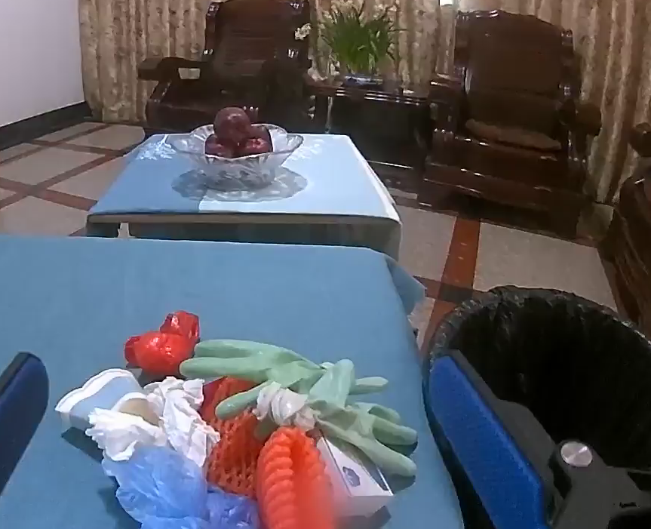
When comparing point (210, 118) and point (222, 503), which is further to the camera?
point (210, 118)

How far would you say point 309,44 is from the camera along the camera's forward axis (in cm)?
275.2

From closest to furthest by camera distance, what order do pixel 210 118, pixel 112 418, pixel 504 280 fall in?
pixel 112 418, pixel 504 280, pixel 210 118

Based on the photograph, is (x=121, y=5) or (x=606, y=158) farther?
(x=121, y=5)

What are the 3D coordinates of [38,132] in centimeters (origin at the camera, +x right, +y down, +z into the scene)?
(-235.6, -108.8, 319.5)

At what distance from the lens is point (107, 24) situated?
3.213 meters

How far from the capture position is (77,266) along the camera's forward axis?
23.82 inches

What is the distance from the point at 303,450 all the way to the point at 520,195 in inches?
79.14

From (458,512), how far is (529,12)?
110.12 inches

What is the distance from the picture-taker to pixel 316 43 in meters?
2.777

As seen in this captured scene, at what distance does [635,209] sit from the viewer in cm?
152.6

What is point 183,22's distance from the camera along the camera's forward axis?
9.913ft

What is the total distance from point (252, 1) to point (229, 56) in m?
0.419

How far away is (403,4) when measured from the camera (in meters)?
2.499

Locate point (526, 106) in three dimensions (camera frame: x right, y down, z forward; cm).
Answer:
(114.6, -83.7, 230.0)

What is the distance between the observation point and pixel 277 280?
0.621 metres

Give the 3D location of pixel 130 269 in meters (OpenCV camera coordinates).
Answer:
(-0.272, 0.009, 0.613)

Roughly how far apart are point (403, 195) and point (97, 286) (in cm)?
192.7

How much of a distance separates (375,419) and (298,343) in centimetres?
17.7

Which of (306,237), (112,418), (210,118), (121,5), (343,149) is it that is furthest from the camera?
(121,5)

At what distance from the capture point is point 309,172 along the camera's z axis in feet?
3.344

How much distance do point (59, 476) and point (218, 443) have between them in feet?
0.491

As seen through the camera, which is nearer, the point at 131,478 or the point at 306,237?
the point at 131,478
